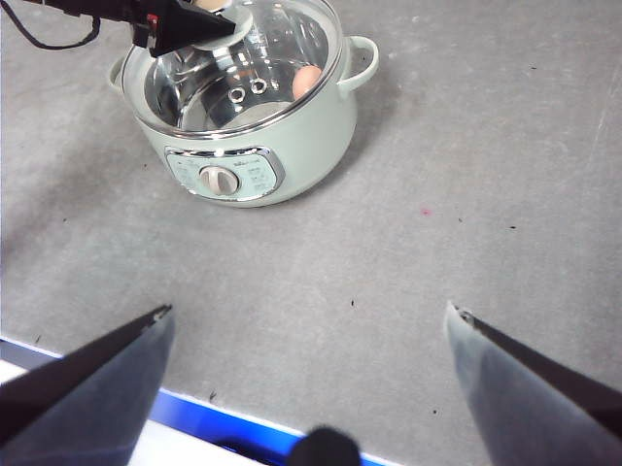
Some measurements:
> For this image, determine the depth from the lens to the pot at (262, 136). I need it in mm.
About 411 mm
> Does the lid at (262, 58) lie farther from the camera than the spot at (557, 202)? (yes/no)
Yes
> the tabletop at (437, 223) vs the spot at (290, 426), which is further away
The tabletop at (437, 223)
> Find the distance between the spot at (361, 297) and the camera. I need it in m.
About 0.444 m
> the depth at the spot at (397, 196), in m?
About 0.499 m
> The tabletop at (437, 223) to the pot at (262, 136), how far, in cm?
About 20.7 cm
